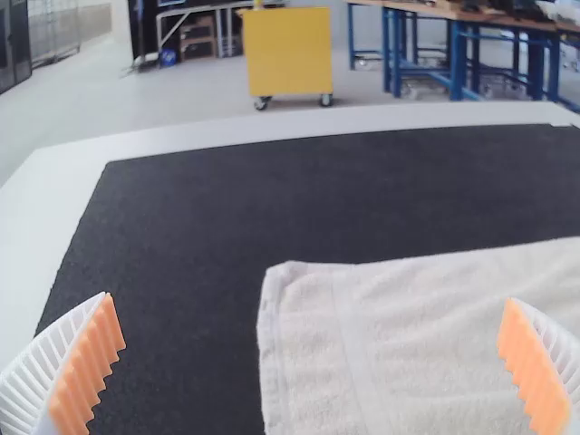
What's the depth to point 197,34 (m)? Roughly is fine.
6.3 m.

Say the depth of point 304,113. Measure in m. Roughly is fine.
1.0 m.

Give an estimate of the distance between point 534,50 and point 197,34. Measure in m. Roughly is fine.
4.6 m.

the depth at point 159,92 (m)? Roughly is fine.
4.8 m.

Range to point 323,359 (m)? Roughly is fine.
0.4 m.

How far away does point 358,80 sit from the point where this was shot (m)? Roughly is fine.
5.0 m.

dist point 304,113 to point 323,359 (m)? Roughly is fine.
0.7 m.

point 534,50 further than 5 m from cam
No.

